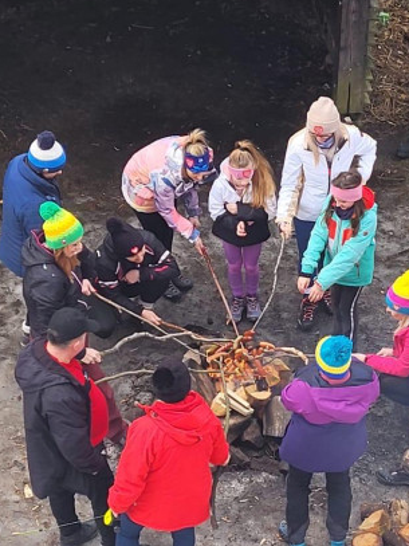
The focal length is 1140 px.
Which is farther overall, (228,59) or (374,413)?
(228,59)

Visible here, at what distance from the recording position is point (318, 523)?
6.71 metres

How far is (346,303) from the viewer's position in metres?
7.80

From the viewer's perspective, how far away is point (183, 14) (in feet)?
39.7

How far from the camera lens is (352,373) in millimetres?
6017

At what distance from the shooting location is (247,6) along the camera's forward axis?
1220 centimetres

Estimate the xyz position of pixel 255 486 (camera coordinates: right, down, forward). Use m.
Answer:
(0.31, 1.31, 6.96)

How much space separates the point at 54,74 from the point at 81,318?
6.00m

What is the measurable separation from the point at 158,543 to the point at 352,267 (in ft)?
7.15

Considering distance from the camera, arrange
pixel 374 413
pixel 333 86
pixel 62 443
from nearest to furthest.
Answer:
pixel 62 443
pixel 374 413
pixel 333 86

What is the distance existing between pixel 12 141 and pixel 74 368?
4.93 meters

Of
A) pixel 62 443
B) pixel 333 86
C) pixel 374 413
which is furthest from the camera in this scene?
pixel 333 86

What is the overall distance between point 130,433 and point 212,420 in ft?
1.38

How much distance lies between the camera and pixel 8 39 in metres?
11.8

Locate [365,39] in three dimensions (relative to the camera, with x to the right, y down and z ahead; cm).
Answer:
(139, -201, 996)

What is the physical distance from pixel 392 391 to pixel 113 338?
7.06 ft

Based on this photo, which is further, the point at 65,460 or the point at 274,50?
the point at 274,50

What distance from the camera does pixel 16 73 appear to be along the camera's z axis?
1129 centimetres

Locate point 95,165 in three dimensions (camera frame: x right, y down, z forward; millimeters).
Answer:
(-949, -935, 10065)

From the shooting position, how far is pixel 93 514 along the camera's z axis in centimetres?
669

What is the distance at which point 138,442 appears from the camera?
18.1 feet

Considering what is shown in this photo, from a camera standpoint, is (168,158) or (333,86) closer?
(168,158)

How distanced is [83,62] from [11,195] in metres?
4.33
